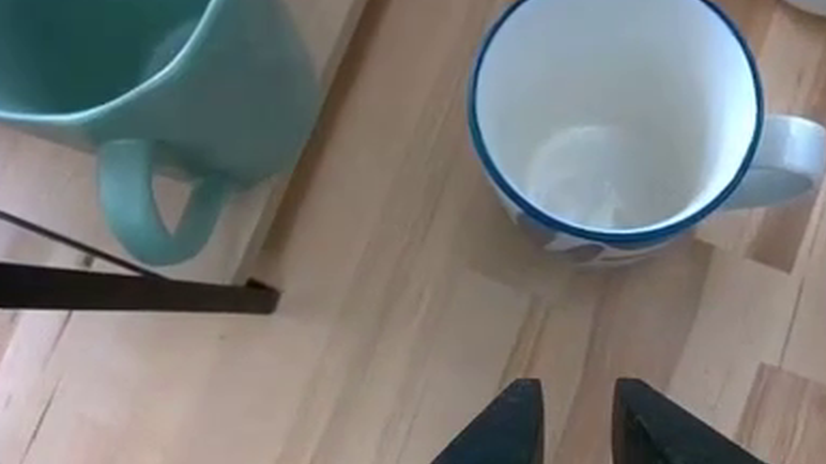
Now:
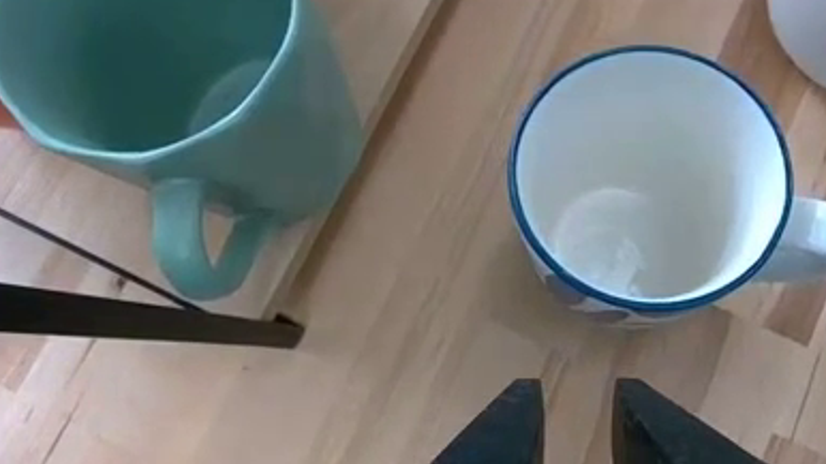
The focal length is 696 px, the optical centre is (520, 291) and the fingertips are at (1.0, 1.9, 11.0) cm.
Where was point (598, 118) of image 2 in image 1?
[563, 46]
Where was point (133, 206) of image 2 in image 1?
[83, 174]
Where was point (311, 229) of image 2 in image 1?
[275, 190]
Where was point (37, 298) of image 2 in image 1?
out of view
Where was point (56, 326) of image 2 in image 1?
out of view
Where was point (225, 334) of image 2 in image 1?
[196, 303]
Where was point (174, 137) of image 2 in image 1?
[115, 95]
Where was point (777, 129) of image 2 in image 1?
[746, 48]
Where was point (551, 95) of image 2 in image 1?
[510, 21]
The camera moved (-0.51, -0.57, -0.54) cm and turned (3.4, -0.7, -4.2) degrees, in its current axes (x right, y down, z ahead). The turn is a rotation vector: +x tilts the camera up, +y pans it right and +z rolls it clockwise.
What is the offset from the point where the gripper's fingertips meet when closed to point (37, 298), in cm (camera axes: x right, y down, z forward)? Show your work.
Match in image 1: out of view, so can't triangulate
Depth by eye: about 15.1 cm
Right of the camera = (x - centre x) * depth / focal length = (37 - 520) * 15.1 / 696 = -10.5 cm
Down from the camera = (y - centre y) * depth / focal length = (298 - 291) * 15.1 / 696 = 0.2 cm
From the fingertips = (right, down, depth) - fingertips = (-10.5, 0.2, 15.1) - (1.0, 1.9, 11.0) = (-11.5, -1.7, 4.1) cm
Is that point where the fingertips would close? no
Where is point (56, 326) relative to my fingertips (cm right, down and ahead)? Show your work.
Match in image 1: out of view, so can't triangulate
Depth by eye: about 16.2 cm
Right of the camera = (x - centre x) * depth / focal length = (56 - 520) * 16.2 / 696 = -10.8 cm
Down from the camera = (y - centre y) * depth / focal length = (326 - 291) * 16.2 / 696 = 0.8 cm
From the fingertips = (right, down, depth) - fingertips = (-10.8, 0.8, 16.2) - (1.0, 1.9, 11.0) = (-11.8, -1.1, 5.2) cm
Is that point where the fingertips would close? no
